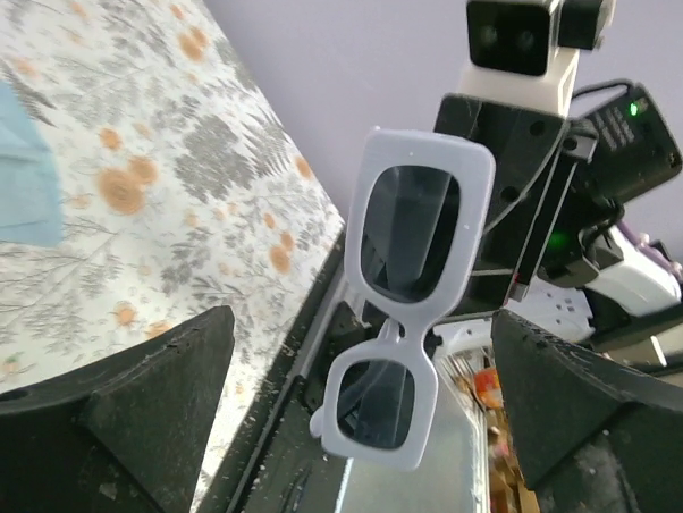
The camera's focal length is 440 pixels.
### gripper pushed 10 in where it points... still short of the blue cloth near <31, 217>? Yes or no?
No.

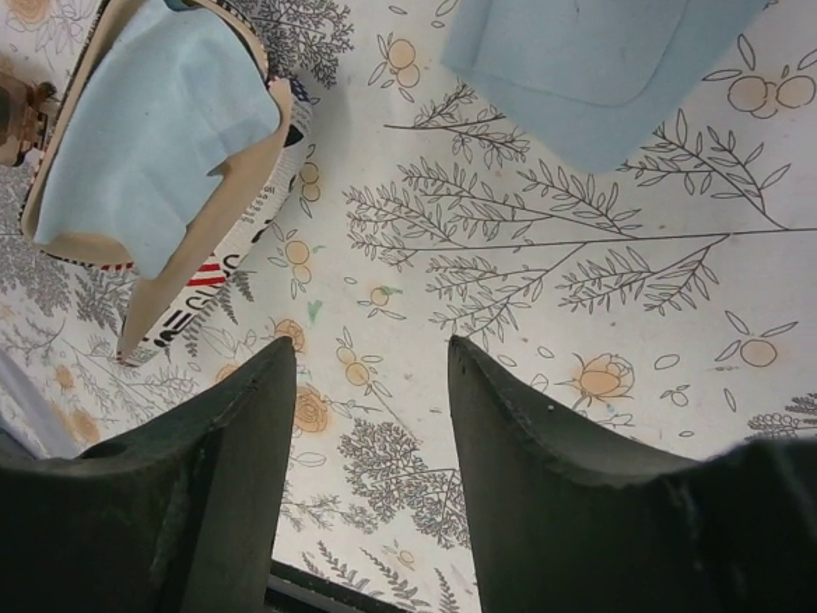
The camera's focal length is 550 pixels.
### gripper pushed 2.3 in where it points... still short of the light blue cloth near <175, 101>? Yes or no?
Yes.

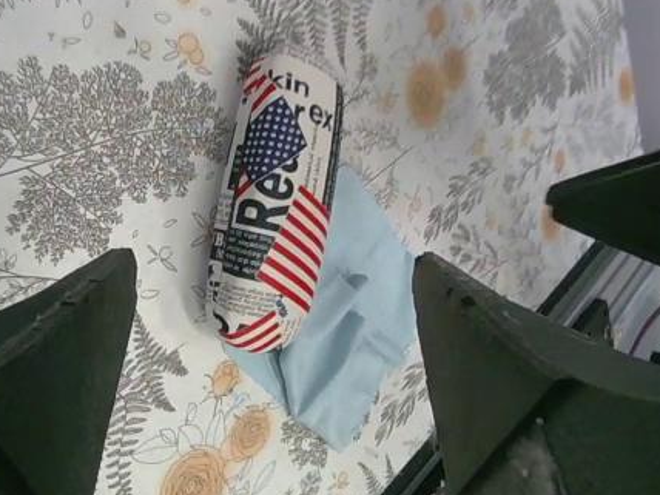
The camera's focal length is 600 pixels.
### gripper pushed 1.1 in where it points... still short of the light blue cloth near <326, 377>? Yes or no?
Yes.

